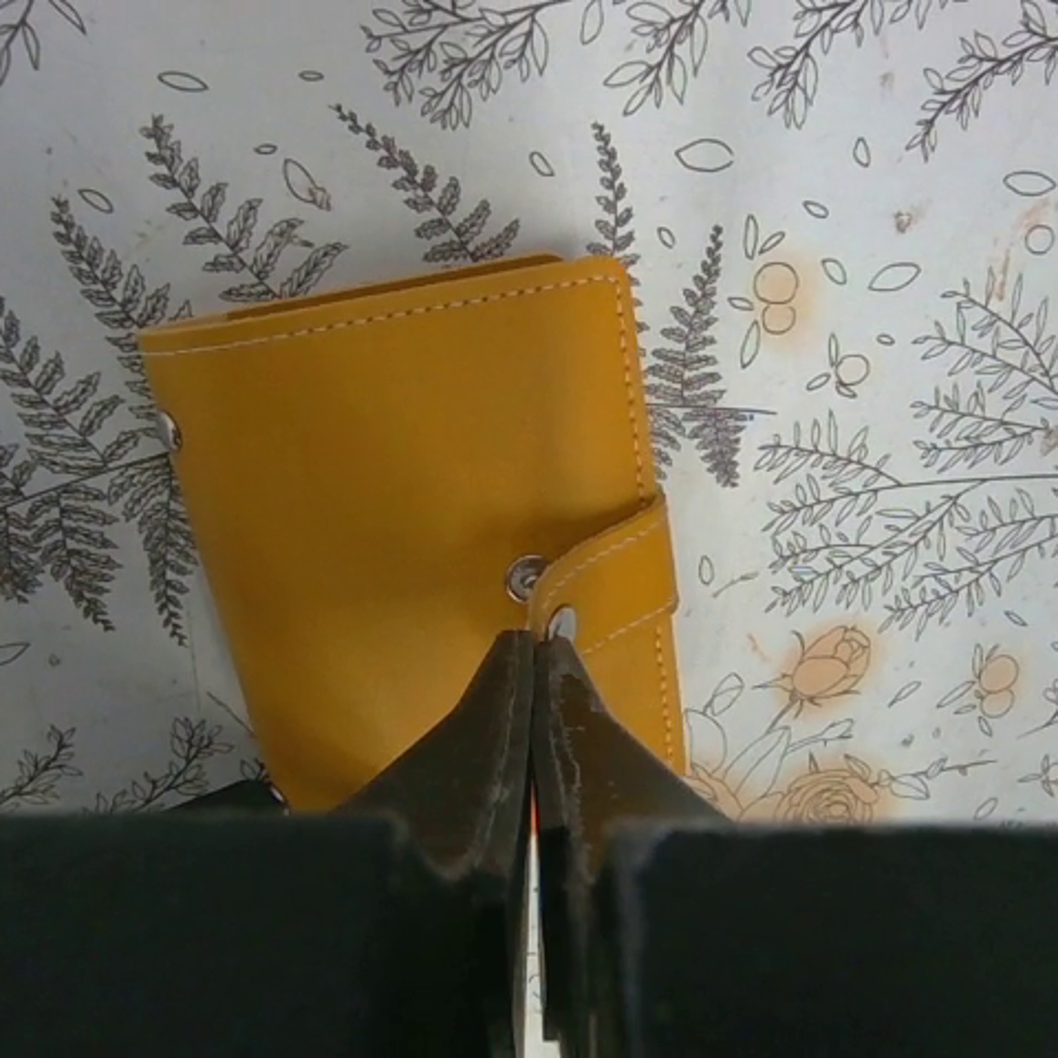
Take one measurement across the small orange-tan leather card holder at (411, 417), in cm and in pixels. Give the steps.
Physical size ≈ 7.9 cm
Edge pixels: (209, 579), (663, 504)
Size in pixels = √((663 − 209)² + (579 − 504)²) = 460 px
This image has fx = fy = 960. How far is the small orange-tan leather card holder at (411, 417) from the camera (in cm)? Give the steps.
Distance = focal length × physical size / size in pixels = 960 × 7.9 / 460 = 16.5 cm
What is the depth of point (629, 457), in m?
0.17
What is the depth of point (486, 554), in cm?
16.1
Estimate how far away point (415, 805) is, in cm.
8.1
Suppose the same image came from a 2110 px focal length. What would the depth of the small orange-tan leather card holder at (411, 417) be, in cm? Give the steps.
Distance = focal length × physical size / size in pixels = 2110 × 7.9 / 460 = 36.2 cm
